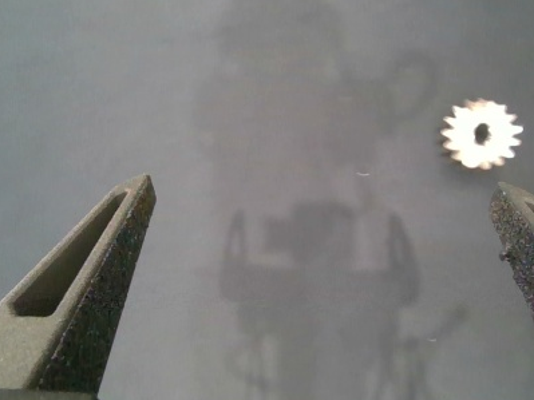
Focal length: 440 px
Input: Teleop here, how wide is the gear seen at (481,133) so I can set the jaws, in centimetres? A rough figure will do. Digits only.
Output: 4
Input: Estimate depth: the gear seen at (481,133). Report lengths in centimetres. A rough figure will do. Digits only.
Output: 27
